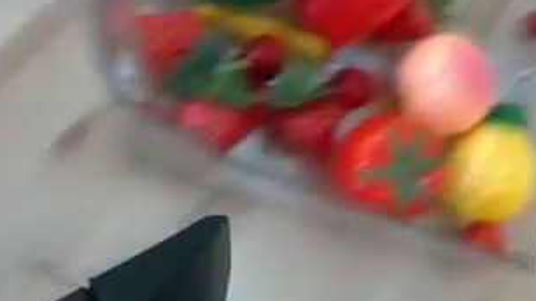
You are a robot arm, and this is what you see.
What does the tomato at (387, 165) measure across? Answer: That'd be about 53 millimeters.
The tomato at (387, 165) from the strawberry at (219, 125), distance? Answer: Somewhere around 77 millimeters.
How far off is the strawberry at (219, 125) from whoever took this picture? Answer: It's 248 millimeters away.
